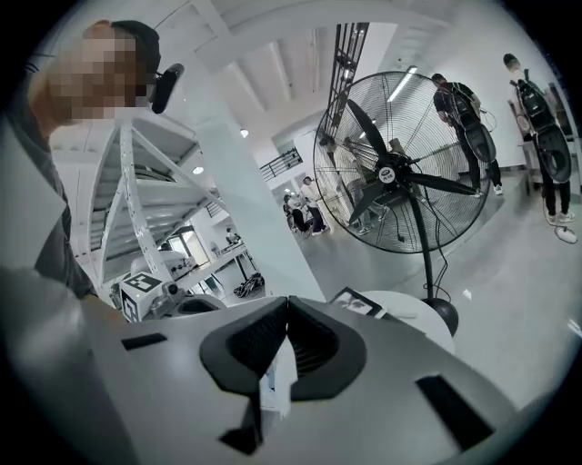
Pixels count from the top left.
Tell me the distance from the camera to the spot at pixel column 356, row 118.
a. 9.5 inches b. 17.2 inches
b.
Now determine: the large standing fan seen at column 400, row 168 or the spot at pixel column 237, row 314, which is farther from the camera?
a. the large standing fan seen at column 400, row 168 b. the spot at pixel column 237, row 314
a.
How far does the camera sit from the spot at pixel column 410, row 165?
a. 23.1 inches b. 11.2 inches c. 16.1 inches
c.
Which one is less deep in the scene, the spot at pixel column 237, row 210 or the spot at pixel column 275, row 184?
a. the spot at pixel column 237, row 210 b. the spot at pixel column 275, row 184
a.
